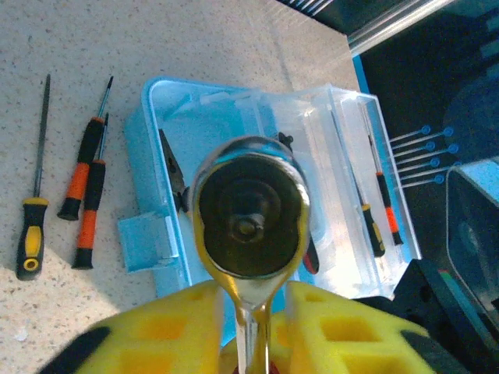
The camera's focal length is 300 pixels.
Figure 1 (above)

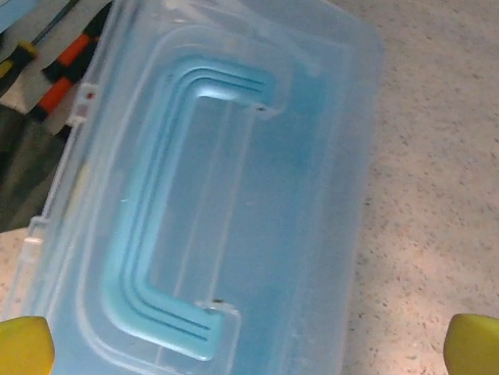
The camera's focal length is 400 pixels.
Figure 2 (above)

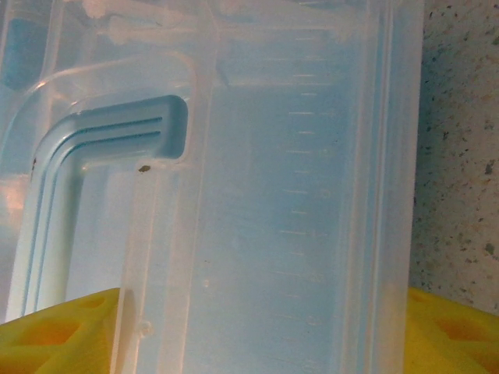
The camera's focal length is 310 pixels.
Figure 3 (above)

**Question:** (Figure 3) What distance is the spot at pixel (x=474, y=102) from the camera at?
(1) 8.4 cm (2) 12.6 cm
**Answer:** 2

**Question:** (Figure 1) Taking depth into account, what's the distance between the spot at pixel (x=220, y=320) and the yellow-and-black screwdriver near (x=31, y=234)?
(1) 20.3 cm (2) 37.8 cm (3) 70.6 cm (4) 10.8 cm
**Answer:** 1

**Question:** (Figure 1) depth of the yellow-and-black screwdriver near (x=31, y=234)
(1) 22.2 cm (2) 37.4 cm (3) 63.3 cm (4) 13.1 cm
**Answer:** 1

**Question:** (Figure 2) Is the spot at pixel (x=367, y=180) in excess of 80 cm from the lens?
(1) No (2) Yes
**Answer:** 1

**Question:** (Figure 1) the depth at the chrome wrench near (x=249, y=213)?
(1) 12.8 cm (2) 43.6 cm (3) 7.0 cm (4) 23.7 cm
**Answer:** 3

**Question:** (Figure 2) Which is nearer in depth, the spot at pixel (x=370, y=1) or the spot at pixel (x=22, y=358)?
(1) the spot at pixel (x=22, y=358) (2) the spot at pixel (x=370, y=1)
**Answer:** 1

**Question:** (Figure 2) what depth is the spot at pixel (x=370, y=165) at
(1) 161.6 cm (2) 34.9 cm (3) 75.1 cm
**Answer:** 2

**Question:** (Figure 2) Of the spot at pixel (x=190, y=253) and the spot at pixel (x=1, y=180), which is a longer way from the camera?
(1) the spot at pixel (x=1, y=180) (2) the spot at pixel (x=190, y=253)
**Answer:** 2

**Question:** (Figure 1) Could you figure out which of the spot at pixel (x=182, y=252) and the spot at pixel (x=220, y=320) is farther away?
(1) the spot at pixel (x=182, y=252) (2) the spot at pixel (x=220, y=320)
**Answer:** 1

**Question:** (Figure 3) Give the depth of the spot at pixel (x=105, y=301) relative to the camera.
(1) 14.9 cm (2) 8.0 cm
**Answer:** 2

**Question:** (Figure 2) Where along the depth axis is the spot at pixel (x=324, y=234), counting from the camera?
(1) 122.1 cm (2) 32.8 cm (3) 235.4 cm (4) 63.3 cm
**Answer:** 2

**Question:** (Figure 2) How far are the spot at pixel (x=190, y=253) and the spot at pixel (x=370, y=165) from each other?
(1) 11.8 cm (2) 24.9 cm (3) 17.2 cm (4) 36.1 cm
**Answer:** 3

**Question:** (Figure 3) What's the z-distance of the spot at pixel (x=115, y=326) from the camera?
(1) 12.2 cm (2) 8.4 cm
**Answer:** 2

